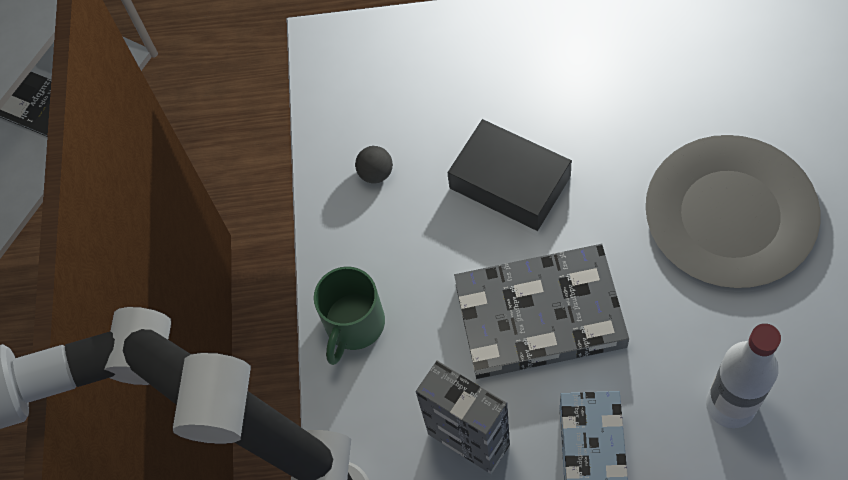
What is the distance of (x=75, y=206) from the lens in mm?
1438

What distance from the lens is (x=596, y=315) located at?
1.427 m

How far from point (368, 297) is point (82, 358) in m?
0.412

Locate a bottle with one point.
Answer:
(744, 378)

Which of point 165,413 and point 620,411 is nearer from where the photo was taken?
point 620,411

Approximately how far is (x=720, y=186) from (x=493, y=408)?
0.488 metres

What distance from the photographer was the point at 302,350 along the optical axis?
1474 millimetres

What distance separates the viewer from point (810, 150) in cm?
153.5

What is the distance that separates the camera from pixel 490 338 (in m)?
1.426

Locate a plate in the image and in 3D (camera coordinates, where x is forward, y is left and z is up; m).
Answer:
(733,211), at (1.502, -0.401, 0.037)

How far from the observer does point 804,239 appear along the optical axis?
146.6 cm

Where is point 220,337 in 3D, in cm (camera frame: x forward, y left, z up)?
(215.5, 37.8, -18.1)

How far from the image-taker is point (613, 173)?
60.81 inches

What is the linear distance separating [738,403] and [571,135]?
0.452 metres

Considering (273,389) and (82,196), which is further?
(273,389)

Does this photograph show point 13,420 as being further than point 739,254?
No

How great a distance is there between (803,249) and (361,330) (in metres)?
0.564

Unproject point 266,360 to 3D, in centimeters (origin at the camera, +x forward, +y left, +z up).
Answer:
(222.8, 30.3, -23.2)

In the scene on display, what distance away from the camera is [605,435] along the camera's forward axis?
4.352 feet
